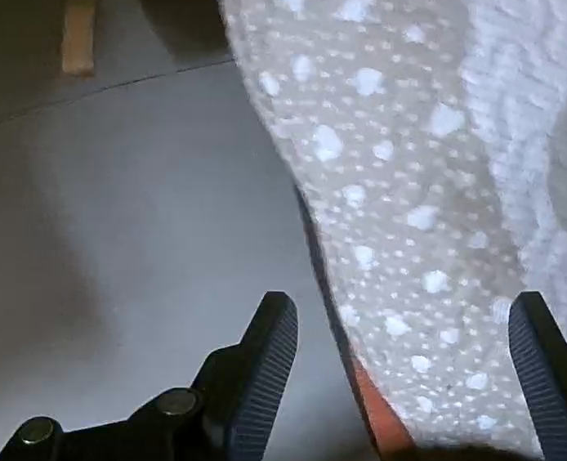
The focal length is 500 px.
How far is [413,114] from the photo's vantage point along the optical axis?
21.6 centimetres

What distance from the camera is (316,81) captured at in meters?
0.232

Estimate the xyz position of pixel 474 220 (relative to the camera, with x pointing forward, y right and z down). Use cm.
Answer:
(22.1, 8.8, -0.4)

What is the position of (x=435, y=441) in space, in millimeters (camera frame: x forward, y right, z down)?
(274, 85, 129)

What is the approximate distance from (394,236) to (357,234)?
2.1cm

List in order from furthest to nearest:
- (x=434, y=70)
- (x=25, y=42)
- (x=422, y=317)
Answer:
(x=25, y=42) → (x=422, y=317) → (x=434, y=70)

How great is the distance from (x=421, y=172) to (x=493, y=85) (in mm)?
53

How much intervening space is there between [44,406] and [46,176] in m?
0.243

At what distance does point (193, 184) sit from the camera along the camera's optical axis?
531mm

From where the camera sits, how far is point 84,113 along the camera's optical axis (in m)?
0.497

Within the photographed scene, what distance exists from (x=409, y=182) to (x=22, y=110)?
43.8cm

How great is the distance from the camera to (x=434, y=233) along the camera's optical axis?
227 mm

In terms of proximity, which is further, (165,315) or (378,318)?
(165,315)

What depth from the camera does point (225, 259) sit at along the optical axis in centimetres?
54.2

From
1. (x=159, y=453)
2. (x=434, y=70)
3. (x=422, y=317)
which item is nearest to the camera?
(x=159, y=453)

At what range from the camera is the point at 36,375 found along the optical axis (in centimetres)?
48.5

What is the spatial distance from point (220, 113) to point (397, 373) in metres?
0.361

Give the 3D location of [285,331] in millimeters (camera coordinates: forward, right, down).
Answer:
(111, 0, 22)

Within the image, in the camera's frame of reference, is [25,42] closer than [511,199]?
No

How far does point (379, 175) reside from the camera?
231mm

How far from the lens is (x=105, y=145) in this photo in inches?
19.87

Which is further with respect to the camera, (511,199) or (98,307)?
(98,307)

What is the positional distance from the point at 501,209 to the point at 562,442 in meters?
0.162
